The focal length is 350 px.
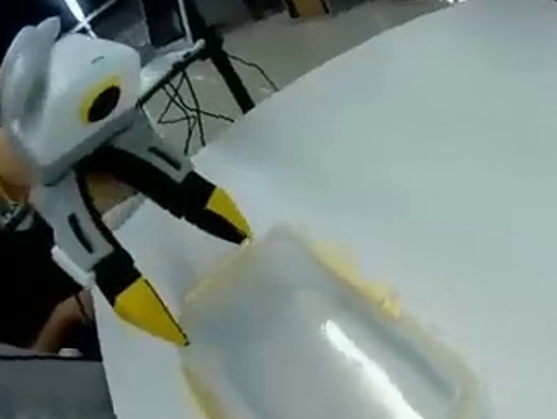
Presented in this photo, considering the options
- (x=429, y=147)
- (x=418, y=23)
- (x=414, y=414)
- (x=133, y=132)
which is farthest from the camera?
(x=418, y=23)

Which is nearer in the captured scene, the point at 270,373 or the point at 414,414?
the point at 414,414

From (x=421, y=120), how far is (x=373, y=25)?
11.016ft

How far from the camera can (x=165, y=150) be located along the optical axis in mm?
231

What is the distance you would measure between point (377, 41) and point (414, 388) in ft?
2.150

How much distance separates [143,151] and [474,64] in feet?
1.486

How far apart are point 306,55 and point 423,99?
3.025 meters

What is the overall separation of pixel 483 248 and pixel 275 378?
18.5 cm

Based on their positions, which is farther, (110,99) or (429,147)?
(429,147)

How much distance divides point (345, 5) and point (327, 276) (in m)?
4.878

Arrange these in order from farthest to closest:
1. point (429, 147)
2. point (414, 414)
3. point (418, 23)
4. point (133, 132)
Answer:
point (418, 23)
point (429, 147)
point (133, 132)
point (414, 414)

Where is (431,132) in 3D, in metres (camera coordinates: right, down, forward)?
(0.159, -0.090, 0.346)

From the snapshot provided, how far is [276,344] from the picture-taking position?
0.833 feet

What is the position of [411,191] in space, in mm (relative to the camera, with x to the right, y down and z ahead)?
(118, -19, 297)

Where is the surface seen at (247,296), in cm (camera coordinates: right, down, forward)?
(-2.9, 7.6, 30.3)

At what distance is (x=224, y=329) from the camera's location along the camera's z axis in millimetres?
290

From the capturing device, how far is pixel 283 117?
0.528 meters

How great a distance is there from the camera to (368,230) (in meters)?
0.288

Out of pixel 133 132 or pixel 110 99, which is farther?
pixel 133 132

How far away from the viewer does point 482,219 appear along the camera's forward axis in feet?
0.789

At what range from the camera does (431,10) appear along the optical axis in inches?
117.11

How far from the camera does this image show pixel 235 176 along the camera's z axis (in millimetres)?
463

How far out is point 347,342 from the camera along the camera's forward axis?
0.226 meters
